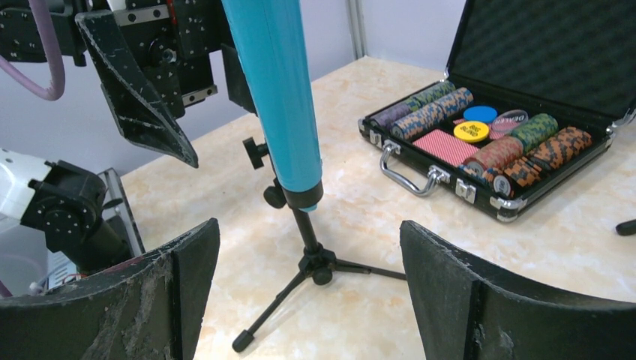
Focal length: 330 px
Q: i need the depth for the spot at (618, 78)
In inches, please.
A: 17 inches.
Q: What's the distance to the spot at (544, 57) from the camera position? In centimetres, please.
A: 49 centimetres.
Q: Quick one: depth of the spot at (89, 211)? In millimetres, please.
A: 400 millimetres.
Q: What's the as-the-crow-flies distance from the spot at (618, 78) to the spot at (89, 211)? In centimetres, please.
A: 70 centimetres.
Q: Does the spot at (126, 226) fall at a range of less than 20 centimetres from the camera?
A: No.
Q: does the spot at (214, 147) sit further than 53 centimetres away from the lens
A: Yes.
